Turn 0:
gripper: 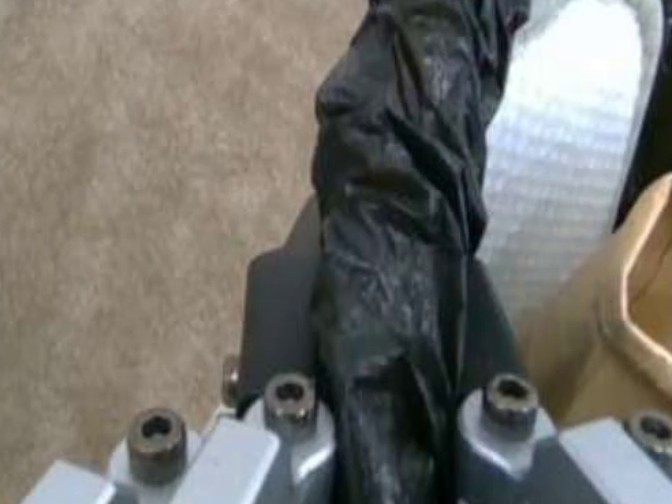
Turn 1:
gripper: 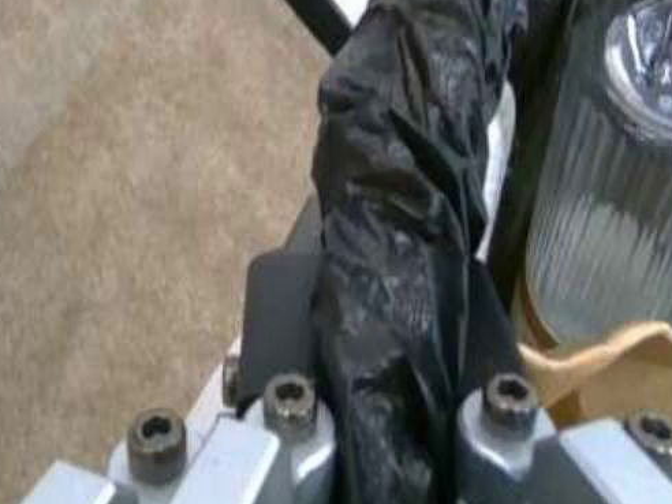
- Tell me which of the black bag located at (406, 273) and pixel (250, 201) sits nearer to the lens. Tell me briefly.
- The black bag located at (406, 273).
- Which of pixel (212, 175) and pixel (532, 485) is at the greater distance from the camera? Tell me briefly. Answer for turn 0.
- Pixel (212, 175), I'd say.
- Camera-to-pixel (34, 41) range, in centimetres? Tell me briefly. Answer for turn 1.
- Roughly 63.9 cm from the viewpoint.
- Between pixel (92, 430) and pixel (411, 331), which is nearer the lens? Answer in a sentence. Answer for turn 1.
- It looks like pixel (411, 331) is nearer.
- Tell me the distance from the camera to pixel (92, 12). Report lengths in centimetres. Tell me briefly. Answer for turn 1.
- About 69.9 cm.
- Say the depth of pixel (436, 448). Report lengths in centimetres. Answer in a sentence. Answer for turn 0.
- It's 10.0 cm away.
